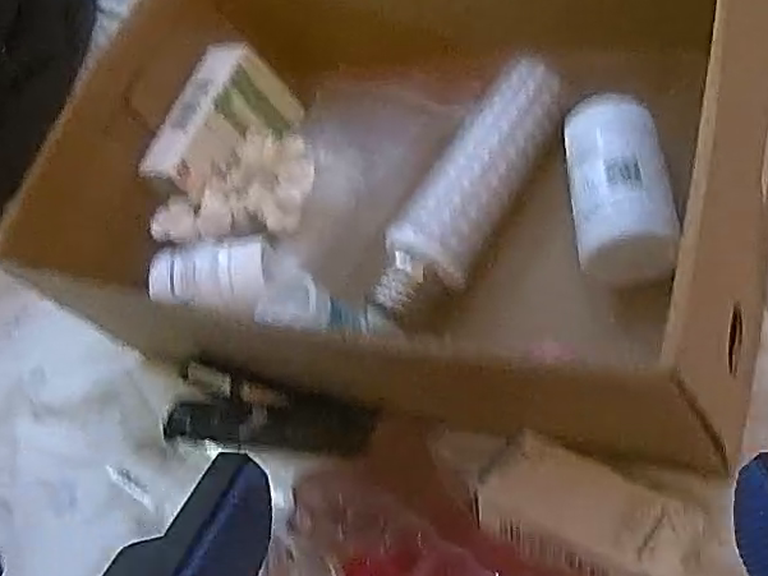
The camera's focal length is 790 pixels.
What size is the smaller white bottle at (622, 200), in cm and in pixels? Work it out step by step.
Actual size ≈ 6.5 cm
Endpoints: (606, 95), (636, 284)
Size in the image = √((636 − 606)² + (284 − 95)²) = 191 px
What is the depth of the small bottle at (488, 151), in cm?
29.6
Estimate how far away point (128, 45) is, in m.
0.313
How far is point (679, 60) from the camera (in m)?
0.294
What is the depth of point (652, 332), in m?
0.249
